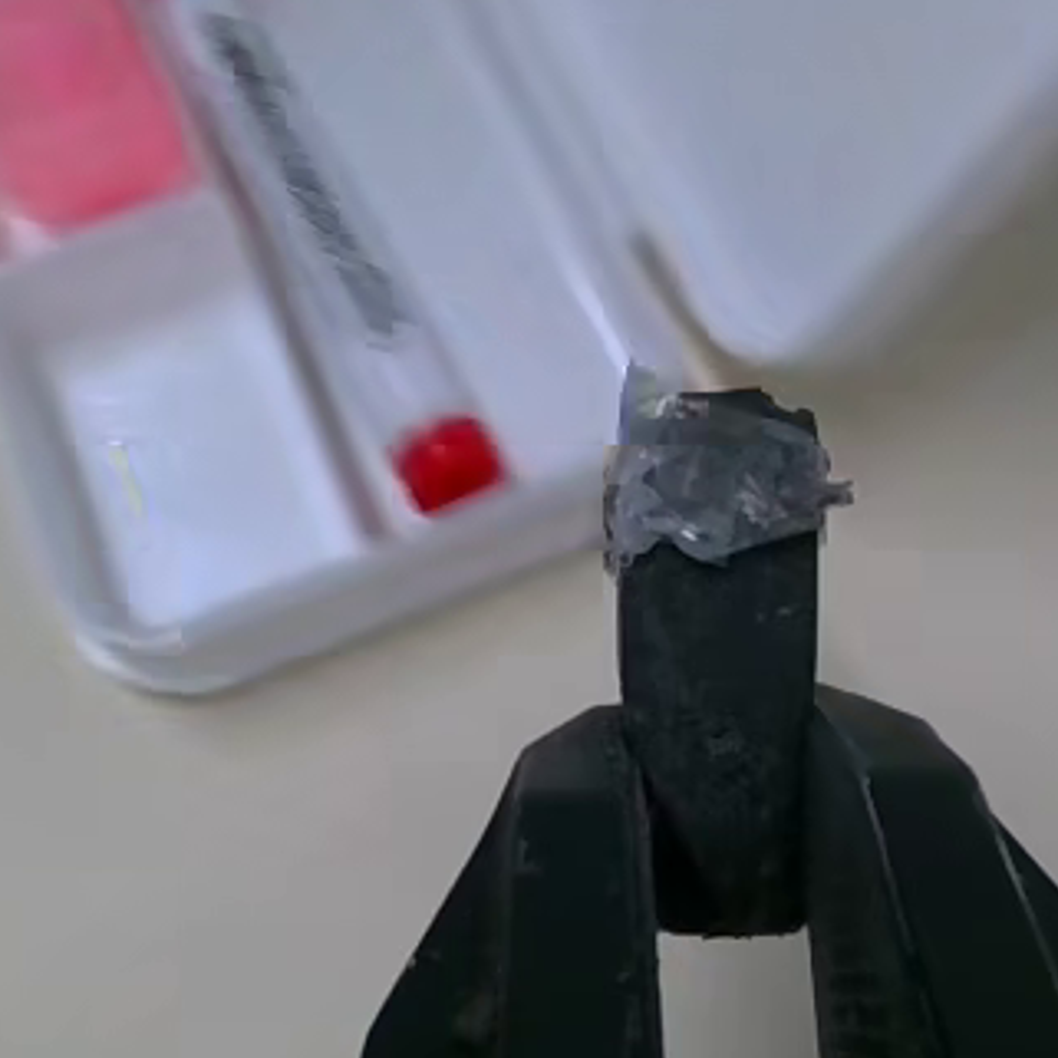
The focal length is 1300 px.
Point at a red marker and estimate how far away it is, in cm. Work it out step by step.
Position in the image: (357, 308)
Edges: (255, 201), (330, 159)
Size in the image = sqrt((330 - 255)**2 + (201 - 159)**2) = 86 px
True size ~ 1.2 cm
Depth = focal length * true size / size in the image = 1300 * 1.2 / 86 = 18.1 cm
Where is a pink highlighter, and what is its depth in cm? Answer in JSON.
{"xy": [70, 123], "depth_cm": 18.3}
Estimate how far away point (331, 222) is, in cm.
17.7
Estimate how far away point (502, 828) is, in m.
0.080
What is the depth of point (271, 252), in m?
0.180
